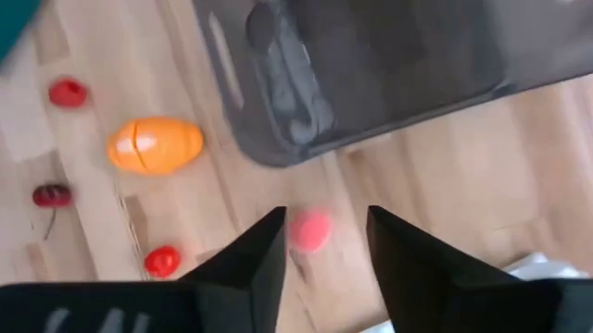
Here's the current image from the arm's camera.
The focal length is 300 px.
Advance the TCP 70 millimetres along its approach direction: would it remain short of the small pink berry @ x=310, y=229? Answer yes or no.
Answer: yes
